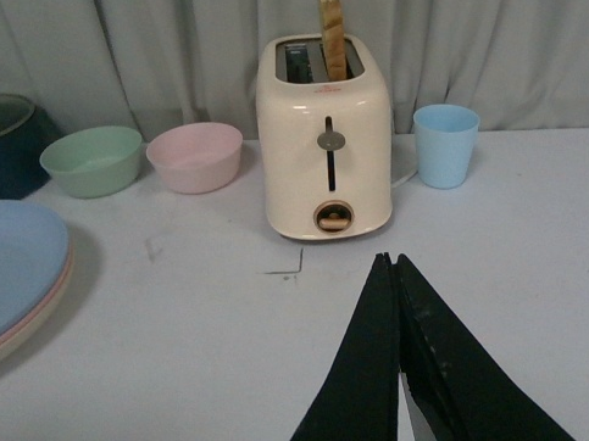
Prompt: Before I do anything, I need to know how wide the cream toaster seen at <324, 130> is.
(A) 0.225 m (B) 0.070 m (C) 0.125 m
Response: C

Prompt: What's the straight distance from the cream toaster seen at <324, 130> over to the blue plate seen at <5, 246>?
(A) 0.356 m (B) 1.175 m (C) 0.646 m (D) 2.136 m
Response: A

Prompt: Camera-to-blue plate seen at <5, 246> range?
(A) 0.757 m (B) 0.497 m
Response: B

